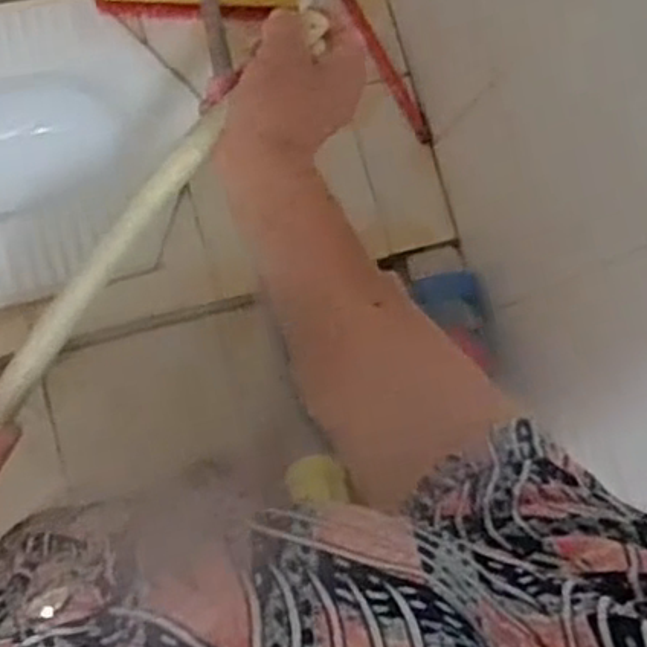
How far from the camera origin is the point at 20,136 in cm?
139.7

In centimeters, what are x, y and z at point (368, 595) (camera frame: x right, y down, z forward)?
(1.1, 6.9, 25.2)

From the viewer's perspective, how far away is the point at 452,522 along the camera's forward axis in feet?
1.200

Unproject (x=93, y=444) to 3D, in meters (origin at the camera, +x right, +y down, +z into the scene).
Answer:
(-0.320, 0.168, 1.314)

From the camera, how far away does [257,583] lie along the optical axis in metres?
0.258

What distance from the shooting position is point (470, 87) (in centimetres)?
125.3

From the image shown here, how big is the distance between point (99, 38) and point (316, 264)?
101.7 cm

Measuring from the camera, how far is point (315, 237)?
1.551 feet

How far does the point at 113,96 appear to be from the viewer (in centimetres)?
138.2

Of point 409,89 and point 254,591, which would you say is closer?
point 254,591

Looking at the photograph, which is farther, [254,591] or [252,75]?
[252,75]

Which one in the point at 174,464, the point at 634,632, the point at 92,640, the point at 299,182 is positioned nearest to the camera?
the point at 634,632

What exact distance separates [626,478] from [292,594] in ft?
2.892

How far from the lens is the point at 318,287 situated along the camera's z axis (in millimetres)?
457

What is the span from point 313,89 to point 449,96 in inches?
32.37

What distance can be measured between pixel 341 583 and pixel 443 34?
1137mm

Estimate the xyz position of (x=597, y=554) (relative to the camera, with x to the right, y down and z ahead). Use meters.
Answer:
(0.083, 0.070, 0.305)

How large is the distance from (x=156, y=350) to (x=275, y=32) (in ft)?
2.755

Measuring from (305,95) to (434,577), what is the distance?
328mm

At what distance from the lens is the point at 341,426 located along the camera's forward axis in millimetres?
432

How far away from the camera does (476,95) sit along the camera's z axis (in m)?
1.243

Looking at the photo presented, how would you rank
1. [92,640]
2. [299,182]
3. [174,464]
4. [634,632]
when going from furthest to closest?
1. [174,464]
2. [299,182]
3. [92,640]
4. [634,632]

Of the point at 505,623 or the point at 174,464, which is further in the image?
the point at 174,464
